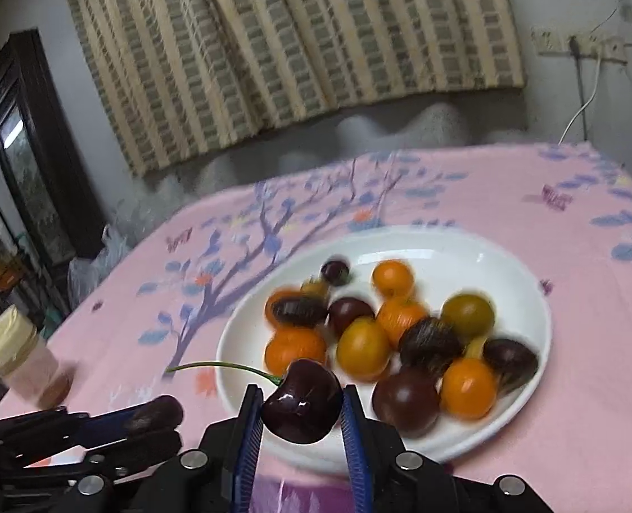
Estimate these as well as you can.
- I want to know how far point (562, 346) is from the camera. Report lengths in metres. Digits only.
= 0.194
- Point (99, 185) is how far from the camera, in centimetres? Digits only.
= 144.4
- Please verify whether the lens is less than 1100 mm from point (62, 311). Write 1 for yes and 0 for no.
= 0
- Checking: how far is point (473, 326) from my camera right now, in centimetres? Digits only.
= 21.3
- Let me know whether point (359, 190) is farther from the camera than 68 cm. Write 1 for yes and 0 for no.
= 0
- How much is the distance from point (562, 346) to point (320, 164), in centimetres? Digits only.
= 101.6
